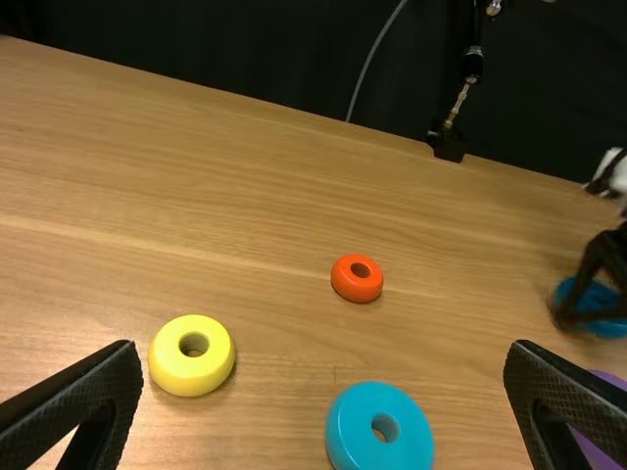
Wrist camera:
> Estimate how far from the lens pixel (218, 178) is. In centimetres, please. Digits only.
39.2
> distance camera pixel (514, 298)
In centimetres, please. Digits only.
37.0
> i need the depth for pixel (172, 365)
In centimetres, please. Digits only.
20.6
